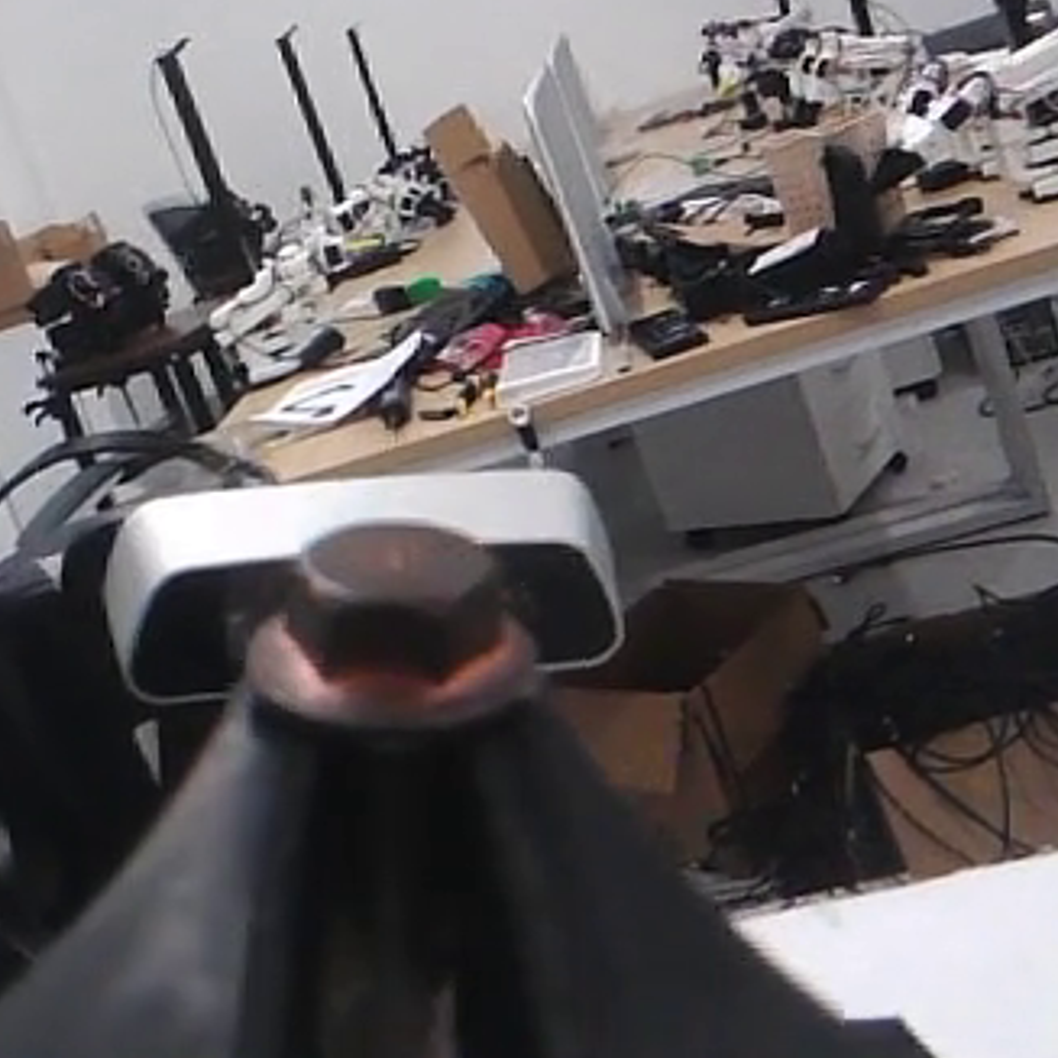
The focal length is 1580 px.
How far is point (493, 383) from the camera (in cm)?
195.6
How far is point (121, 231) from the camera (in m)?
5.117
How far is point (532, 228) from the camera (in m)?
2.252
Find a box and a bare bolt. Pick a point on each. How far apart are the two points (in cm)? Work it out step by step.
Box: pixel (677, 719), depth ≈ 209.1 cm
Bare bolt: pixel (389, 596), depth ≈ 10.4 cm
Gap across the image ≈ 60.7 cm
Depth gap = 209.1 - 10.4 = 198.7 cm
Distance = sqrt(gap across the image^2 + depth gap^2) = sqrt(60.7^2 + 198.7^2) = 207.8 cm
